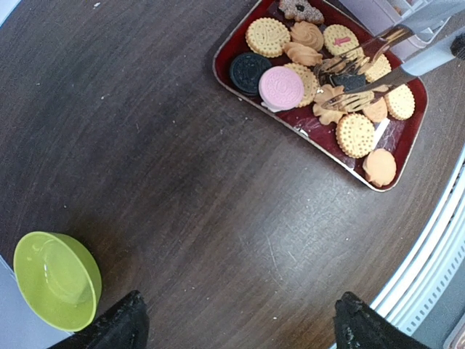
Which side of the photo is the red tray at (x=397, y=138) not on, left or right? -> left
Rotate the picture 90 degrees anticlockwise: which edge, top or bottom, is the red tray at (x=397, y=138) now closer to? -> top
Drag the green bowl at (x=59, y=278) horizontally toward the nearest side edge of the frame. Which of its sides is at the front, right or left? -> left
